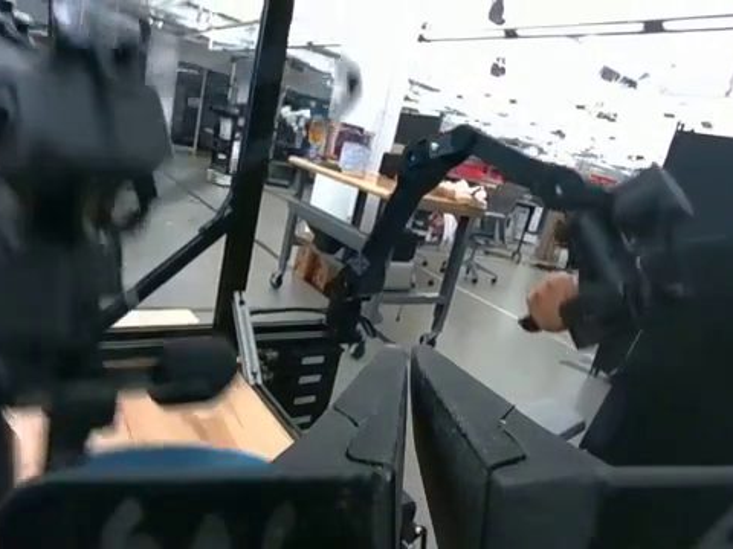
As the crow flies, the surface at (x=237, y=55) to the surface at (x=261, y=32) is 446.6 cm.
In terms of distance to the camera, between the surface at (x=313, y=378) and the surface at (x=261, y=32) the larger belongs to the surface at (x=313, y=378).
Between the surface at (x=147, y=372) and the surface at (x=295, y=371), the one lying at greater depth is the surface at (x=295, y=371).
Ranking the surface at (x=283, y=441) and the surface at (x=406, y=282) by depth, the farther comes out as the surface at (x=406, y=282).
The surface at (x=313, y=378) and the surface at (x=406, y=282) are 216.1 cm apart.
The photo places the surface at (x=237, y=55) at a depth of 465.4 cm.
